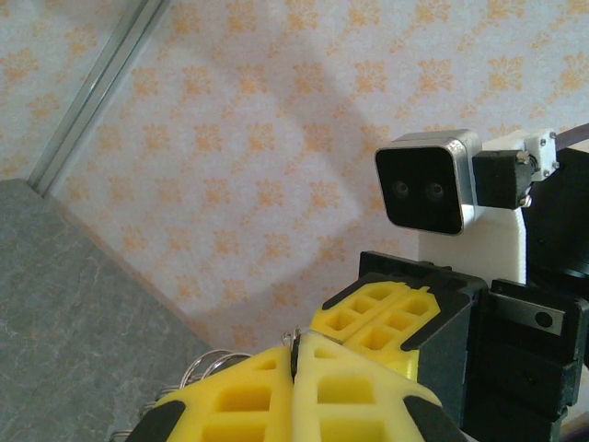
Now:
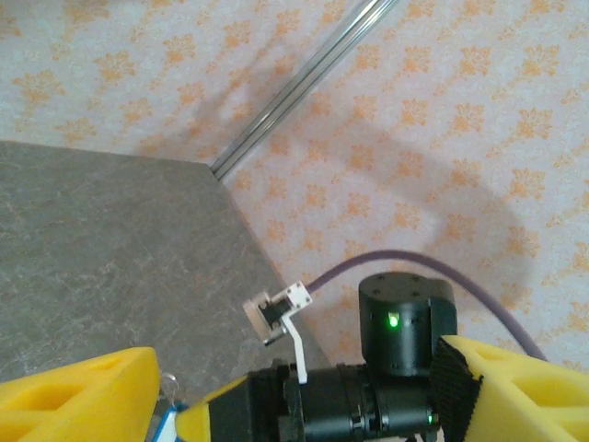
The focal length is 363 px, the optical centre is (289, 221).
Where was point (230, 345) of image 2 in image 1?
[100, 401]
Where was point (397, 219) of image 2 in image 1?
[261, 199]
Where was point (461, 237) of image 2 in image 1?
[327, 204]
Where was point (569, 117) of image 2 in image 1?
[399, 66]
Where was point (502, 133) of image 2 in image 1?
[343, 91]
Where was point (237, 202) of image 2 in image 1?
[78, 214]
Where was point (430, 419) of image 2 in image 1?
out of view
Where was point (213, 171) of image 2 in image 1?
[33, 186]
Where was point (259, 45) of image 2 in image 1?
[29, 17]
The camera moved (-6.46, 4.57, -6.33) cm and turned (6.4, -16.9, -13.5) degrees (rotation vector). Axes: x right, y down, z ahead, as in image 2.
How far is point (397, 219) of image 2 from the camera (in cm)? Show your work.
In image 1: (261, 199)
Lens distortion: small
Corrected for the turn = (261, 199) rotated by (-6.4, 16.9, 13.5) degrees = (370, 246)
Disparity in x = 370 - 397 = -27 px
Pixels from centre = 370 - 289 = 81 px
Depth = (focal length * move right - pixels from centre * move ahead) / disparity = (363 * (-6.46) - 81 * (-6.33)) / (-27) = (-2344.98 - (-512.73)) / (-27) = -1832.25 / (-27) = 67.9 cm
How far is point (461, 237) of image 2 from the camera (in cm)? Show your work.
In image 1: (327, 204)
Lens distortion: small
Corrected for the turn = (327, 204) rotated by (-6.4, 16.9, 13.5) degrees = (440, 268)
Disparity in y = 268 - 237 = 31 px
Pixels from centre = 268 - 221 = 47 px
Depth = (focal length * move down - pixels from centre * move ahead) / disparity = (363 * 4.57 - 47 * (-6.33)) / 31 = (1658.91 - (-297.51)) / 31 = 1956.42 / 31 = 63.1 cm
